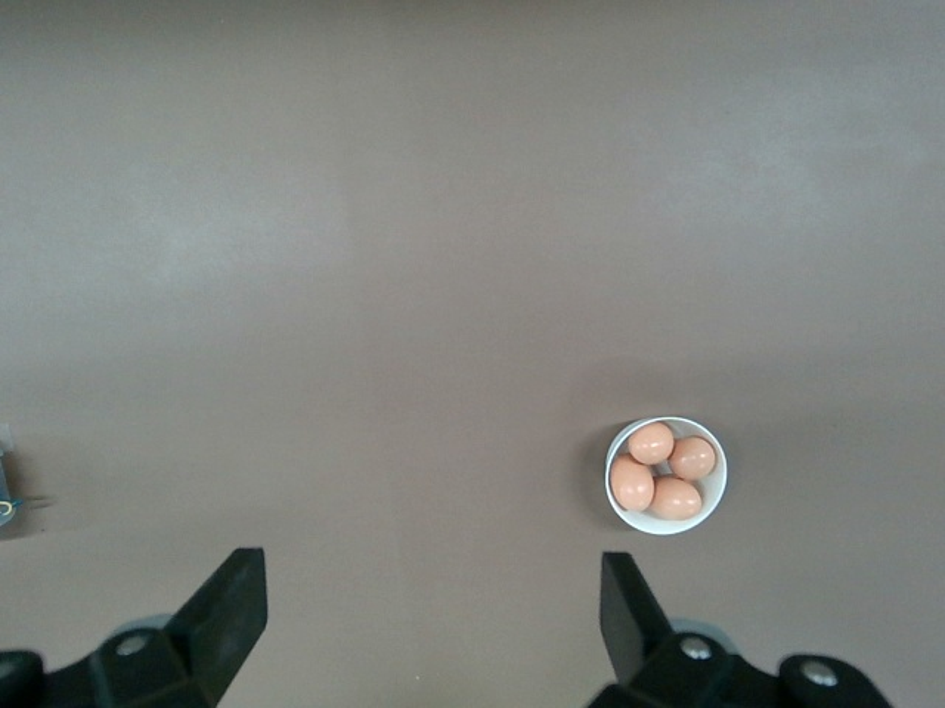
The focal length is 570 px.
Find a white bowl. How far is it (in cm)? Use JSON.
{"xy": [710, 487], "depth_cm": 55.6}
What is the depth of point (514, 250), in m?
0.56
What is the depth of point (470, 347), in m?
0.57
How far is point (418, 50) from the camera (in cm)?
53.5
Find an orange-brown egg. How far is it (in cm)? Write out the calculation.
Position in the image: (631, 478)
Edge pixels: (631, 459), (631, 509)
Apparent size = 509 − 459 = 50 px
True size ≈ 4.8 cm
Depth = focal length × true size ÷ apparent size = 570 × 4.8 ÷ 50 = 54.7 cm
